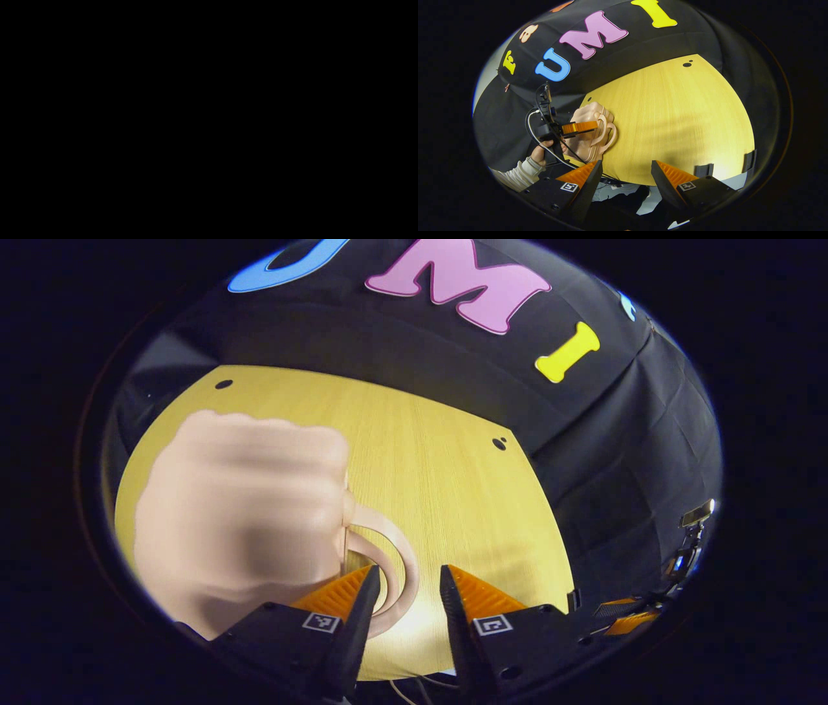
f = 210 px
Tell which is farther away: the point at column 252, row 507 or the light yellow wooden bench at column 453, row 499.
=> light yellow wooden bench at column 453, row 499
Tell which is farther away: the point at column 391, row 457 or the point at column 475, row 465.
=> point at column 475, row 465
Tell which is farther away: the point at column 363, row 365 or the point at column 486, row 608.
=> point at column 363, row 365
